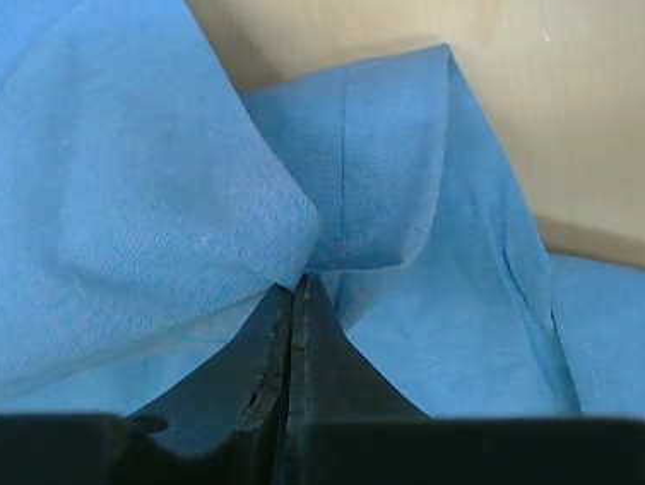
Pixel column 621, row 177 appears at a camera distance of 7.6 in.
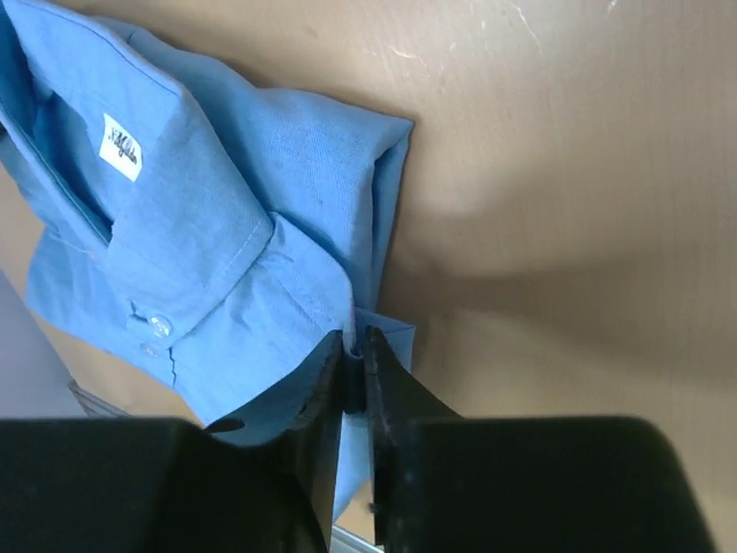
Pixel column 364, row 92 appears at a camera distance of 5.4 in.
